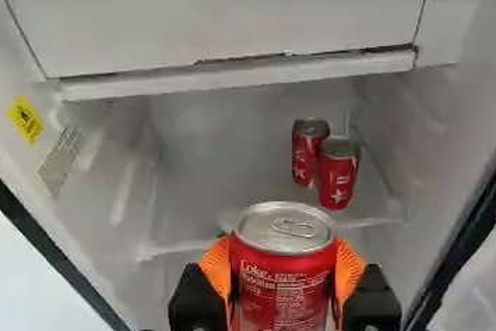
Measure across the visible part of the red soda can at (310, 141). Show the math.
Actual span ≈ 9.6 cm
Edge pixels: (310, 119), (310, 182)
Apparent span = 182 − 119 = 63 px
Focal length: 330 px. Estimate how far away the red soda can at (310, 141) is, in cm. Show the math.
Distance = focal length × actual span ÷ apparent span = 330 × 9.6 ÷ 63 = 50.3 cm
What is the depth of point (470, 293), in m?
0.31
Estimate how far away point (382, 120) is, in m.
0.53
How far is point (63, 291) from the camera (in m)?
0.87
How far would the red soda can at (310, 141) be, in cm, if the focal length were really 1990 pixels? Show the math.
Distance = focal length × actual span ÷ apparent span = 1990 × 9.6 ÷ 63 = 303.2 cm
